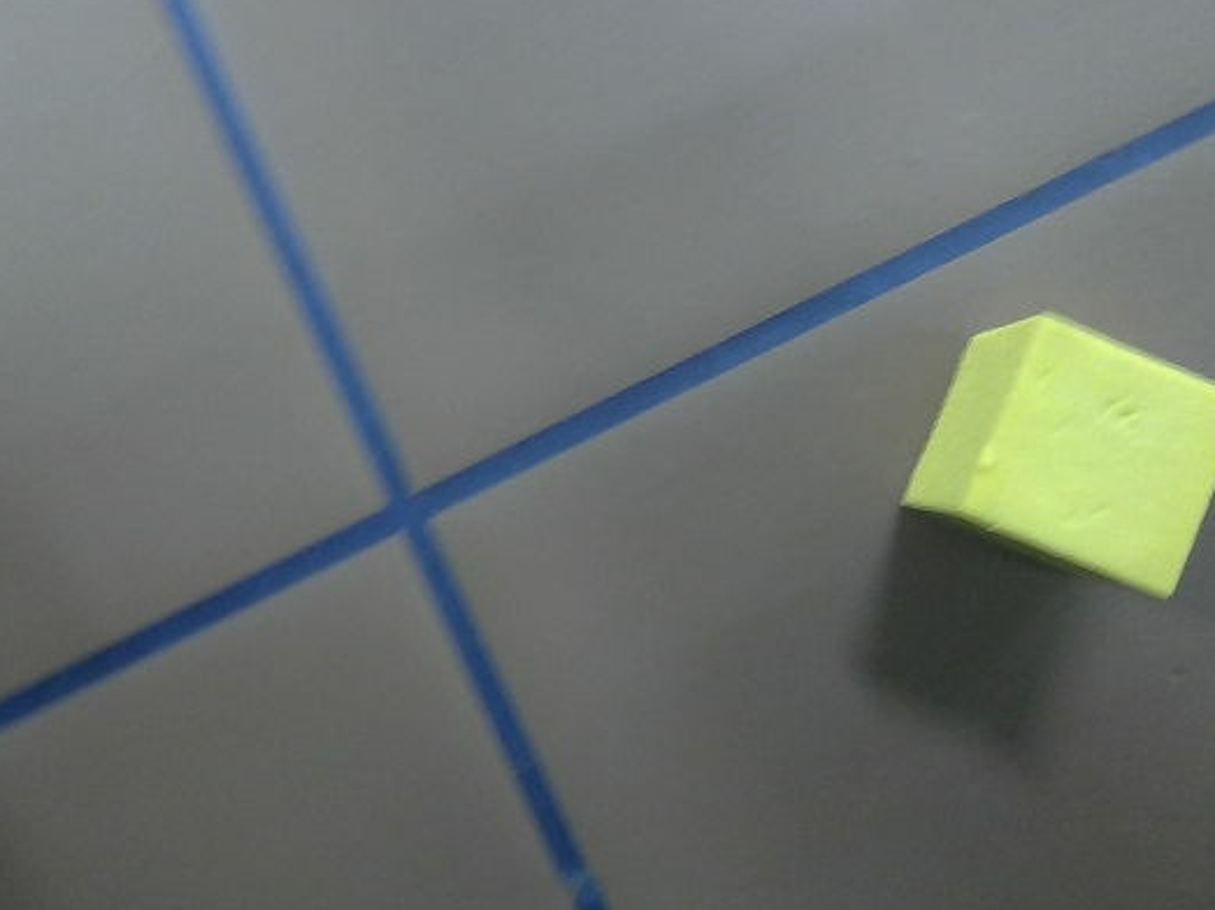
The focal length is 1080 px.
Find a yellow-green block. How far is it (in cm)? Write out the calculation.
Pixel: (1079, 446)
Edge pixels: (1036, 552), (1118, 345)
Size in the image = √((1118 − 1036)² + (552 − 345)²) = 223 px
Actual size ≈ 6.3 cm
Distance = focal length × actual size ÷ size in the image = 1080 × 6.3 ÷ 223 = 30.5 cm
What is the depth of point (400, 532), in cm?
36.6
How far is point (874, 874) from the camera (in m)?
0.35
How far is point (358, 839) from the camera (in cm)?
35.9
